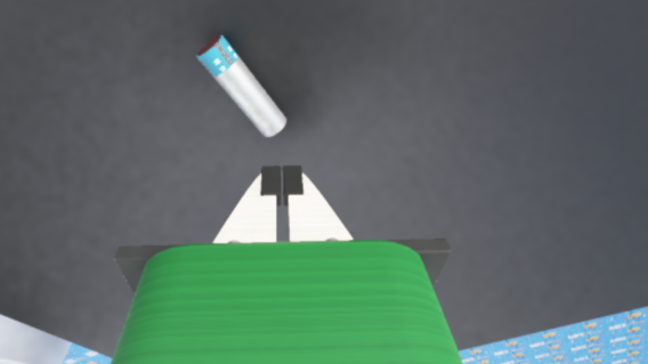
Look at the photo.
Sideways, where's the battery compared to the fingertips in centimeters? Leave out the unit. Positive means right.
-1.8
Relative to the hand, does point column 75, row 202 fall on the left or right?
left
Tell me whether the jaws would still fall short of point column 100, row 66 once pushed 3cm along their axis.
no
Give me the side offset to point column 100, row 66, measured from the fingertips. Measure in centimeters. Leave out the unit. Count right as positive.
-8.3
How far in the gripper's pointing direction does point column 75, row 202 lie beyond the fingertips in centimeters? Leave out the unit.
1.8
